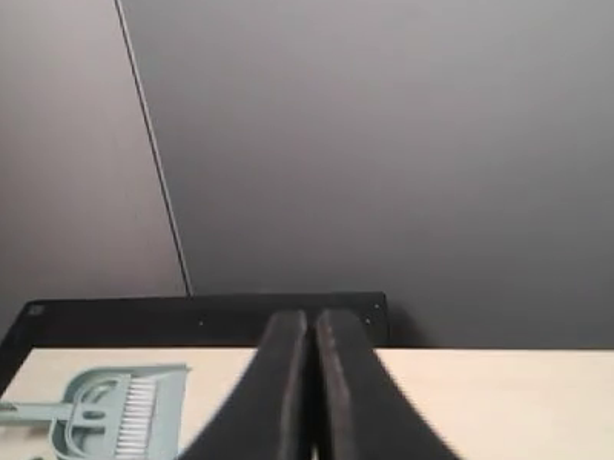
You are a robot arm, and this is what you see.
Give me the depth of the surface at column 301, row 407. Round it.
9 cm
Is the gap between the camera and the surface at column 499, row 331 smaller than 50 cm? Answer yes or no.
no
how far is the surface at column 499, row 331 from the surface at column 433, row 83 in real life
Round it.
39 cm
